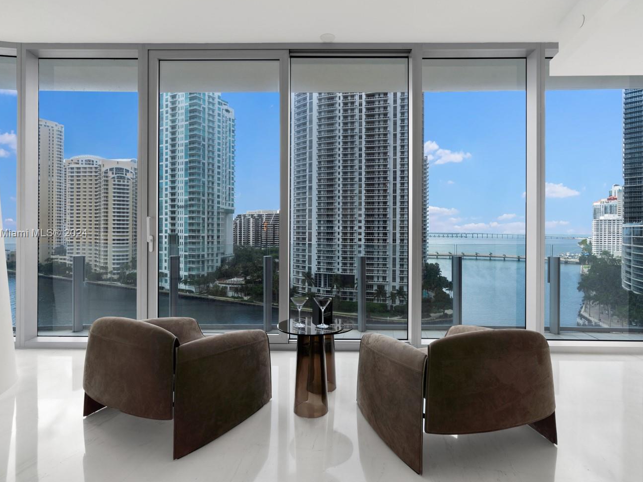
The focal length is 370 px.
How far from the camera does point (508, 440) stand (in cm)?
217

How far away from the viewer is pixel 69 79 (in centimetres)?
390

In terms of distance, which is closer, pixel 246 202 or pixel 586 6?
pixel 586 6

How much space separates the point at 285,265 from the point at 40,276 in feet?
8.44

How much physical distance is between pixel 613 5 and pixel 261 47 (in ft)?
9.51

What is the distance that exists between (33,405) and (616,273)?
5294 millimetres

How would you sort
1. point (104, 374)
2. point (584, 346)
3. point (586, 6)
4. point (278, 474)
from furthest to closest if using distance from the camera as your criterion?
point (584, 346)
point (586, 6)
point (104, 374)
point (278, 474)

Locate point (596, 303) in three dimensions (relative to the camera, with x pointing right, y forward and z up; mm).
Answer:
(2918, 3917, -665)

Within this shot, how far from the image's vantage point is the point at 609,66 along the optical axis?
3.20 m

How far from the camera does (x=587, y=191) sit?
3866 mm

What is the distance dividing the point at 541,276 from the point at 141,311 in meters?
4.08

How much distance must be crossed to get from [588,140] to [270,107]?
3375 mm

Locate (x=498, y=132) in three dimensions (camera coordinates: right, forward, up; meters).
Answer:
(1.87, 3.88, 1.15)

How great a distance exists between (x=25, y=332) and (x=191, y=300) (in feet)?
5.51

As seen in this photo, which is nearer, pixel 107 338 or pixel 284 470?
pixel 284 470

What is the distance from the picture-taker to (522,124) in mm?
3870

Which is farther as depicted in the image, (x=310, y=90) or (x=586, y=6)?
(x=310, y=90)

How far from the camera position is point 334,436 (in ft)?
7.20

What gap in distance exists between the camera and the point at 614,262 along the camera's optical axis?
3.88m

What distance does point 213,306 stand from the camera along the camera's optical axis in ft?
13.0

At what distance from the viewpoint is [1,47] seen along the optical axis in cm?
369

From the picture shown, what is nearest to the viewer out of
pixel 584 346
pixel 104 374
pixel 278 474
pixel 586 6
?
pixel 278 474

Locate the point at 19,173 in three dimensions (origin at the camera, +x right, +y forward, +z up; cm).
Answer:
(-304, 376, 68)
